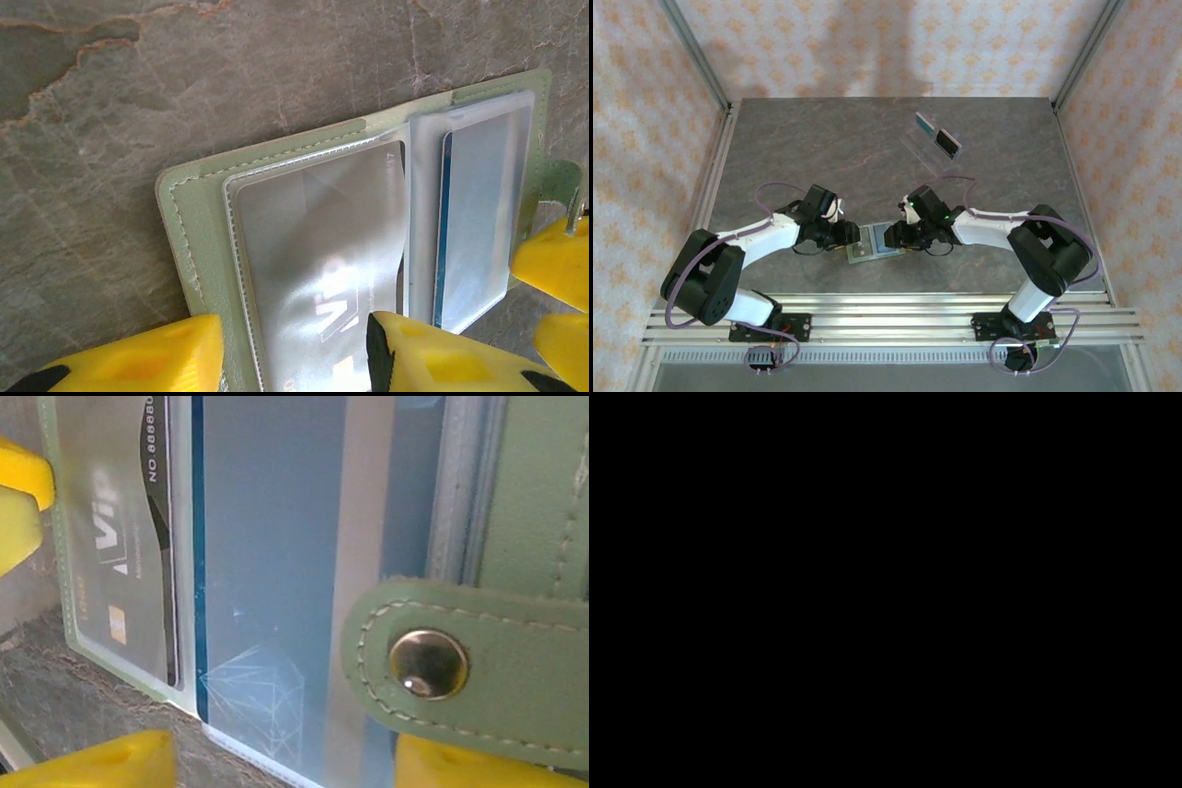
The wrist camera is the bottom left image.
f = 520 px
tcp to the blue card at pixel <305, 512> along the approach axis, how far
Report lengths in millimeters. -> Approximately 19 millimeters.
